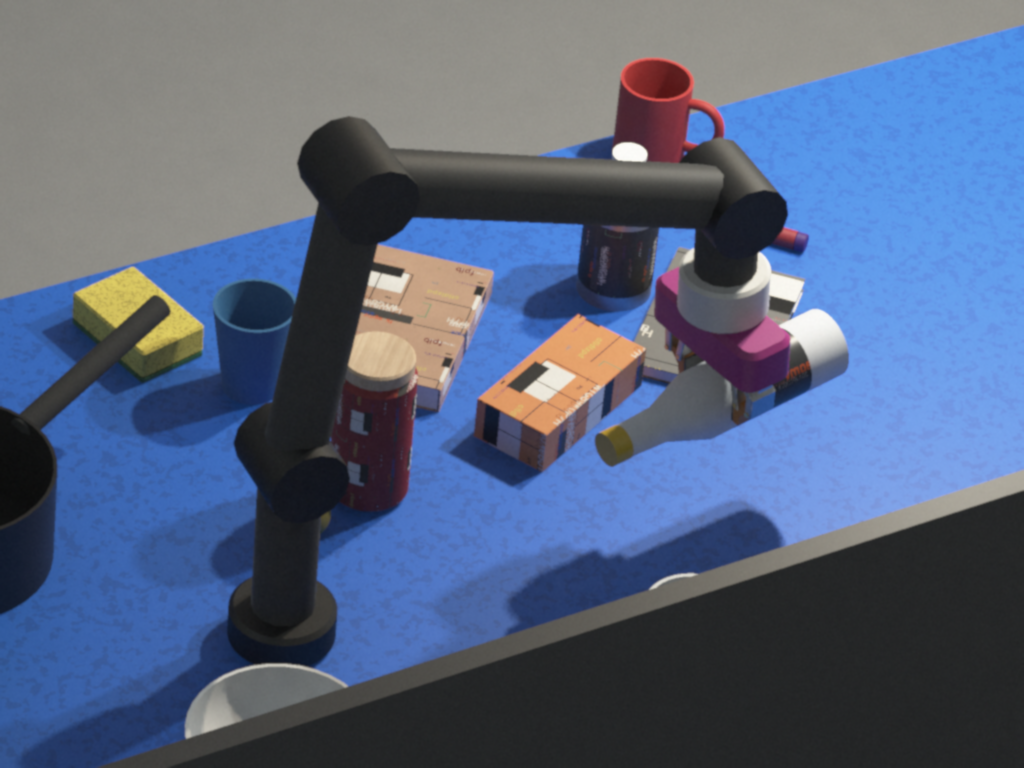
> If I'm looking through this camera, how far away is the sponge located at (123, 300)?
about 3.6 metres
> Taking depth into account, what's the distance between the sponge located at (123, 300) and the spot at (428, 190)?
about 0.6 metres
> Compute the depth of the jar located at (377, 421) in camera coordinates.
about 3.4 metres
> Camera distance of the cup located at (251, 337)?
about 3.5 metres
> how much further is the mug located at (659, 109) than the spot at (666, 718) from the cam
about 0.7 metres
> Not the pixel distance, the real one: how far is the spot at (676, 270) from the mug located at (659, 109)?
about 0.5 metres
> Camera distance of the spot at (676, 270)?
about 3.4 metres
> what is distance of the spot at (587, 525) to the camera
about 3.5 metres
